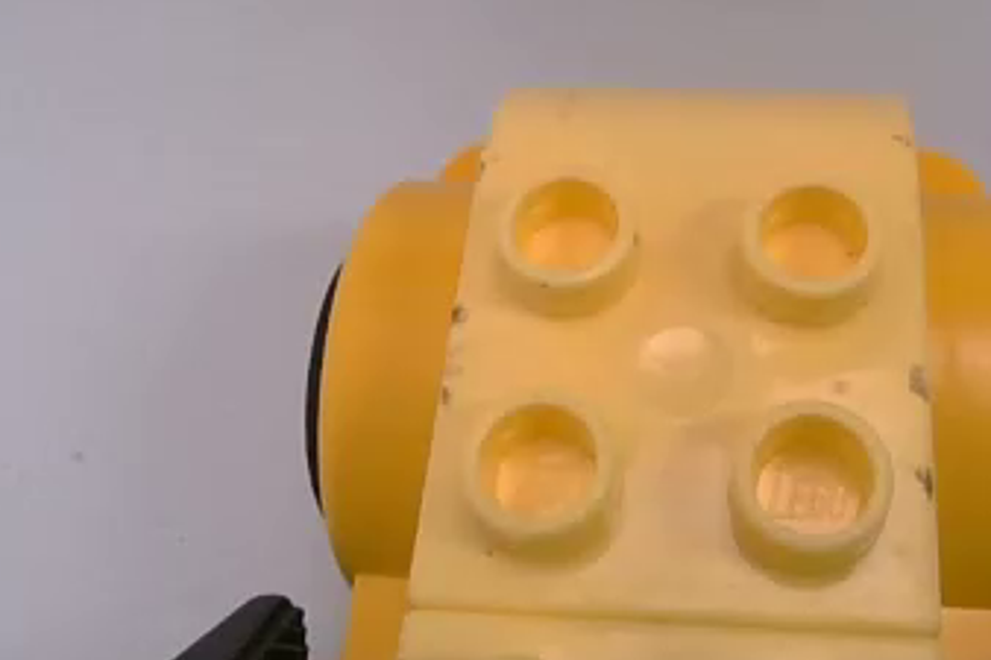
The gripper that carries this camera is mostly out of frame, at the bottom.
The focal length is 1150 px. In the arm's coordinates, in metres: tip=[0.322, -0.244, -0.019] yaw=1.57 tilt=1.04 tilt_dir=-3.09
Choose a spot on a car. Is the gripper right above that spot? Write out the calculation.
Car: at (678, 494)
Going straight down, the gripper lands at: (664, 655)
Error right in the picture ≈ 0.004 m
Error up in the picture ≈ 0.002 m
Picture right, in the arm's axes = (cos(yaw), sin(yaw)) = (cos(1.57), sin(1.57)) = (0.001, 1.000)
Picture up, in the arm's axes = (-sin(yaw), cos(yaw)) = (-1.000, 0.001)
Move = error right × picture right + error up × picture up = 0.004 × (0.001, 1.000) + 0.002 × (-1.000, 0.001) = (-0.002, 0.004) m
New position = tip + move = (0.322, -0.244) + (-0.002, 0.004) = (0.320, -0.240) m
Length of the move = √((-0.002)² + 0.004²) = 0.004 m
Lined up (within 0.02 m)? 0.004 < 0.02, so yes
